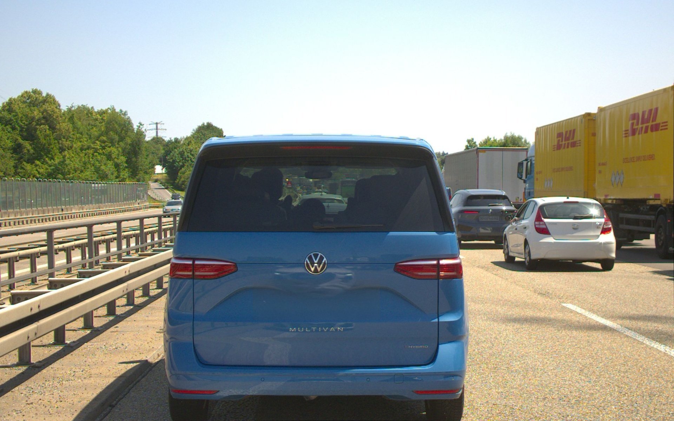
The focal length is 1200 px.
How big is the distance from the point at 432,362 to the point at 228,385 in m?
1.20

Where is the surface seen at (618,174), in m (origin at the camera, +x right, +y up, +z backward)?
(7.90, 0.87, -33.57)

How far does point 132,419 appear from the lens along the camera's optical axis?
8.04 metres

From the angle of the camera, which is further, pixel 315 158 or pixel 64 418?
pixel 64 418

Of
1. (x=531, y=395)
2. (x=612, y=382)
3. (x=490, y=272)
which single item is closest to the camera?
(x=531, y=395)

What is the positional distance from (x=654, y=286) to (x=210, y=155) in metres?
14.3

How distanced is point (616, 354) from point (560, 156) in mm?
30180

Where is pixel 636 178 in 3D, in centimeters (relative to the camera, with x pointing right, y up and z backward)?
(787, 72, -3133)

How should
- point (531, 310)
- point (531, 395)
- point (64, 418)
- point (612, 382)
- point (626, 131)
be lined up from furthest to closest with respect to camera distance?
point (626, 131) → point (531, 310) → point (612, 382) → point (531, 395) → point (64, 418)

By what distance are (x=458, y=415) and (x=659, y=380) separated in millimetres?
3334

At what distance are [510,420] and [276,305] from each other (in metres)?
2.20

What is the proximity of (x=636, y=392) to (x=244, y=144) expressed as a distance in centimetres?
384

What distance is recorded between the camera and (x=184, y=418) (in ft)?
24.7

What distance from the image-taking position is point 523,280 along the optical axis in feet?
69.9

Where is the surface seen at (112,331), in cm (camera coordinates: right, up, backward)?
(-229, -128, -1243)

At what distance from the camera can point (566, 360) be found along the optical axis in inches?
436

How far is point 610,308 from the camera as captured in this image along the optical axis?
16253 mm

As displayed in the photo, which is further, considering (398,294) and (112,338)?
(112,338)

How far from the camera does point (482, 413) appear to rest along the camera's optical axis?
841 centimetres

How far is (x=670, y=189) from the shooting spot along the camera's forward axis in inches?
1118

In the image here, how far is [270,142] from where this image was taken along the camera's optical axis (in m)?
7.68

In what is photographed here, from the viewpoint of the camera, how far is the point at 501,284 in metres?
20.4

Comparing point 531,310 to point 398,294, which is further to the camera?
point 531,310
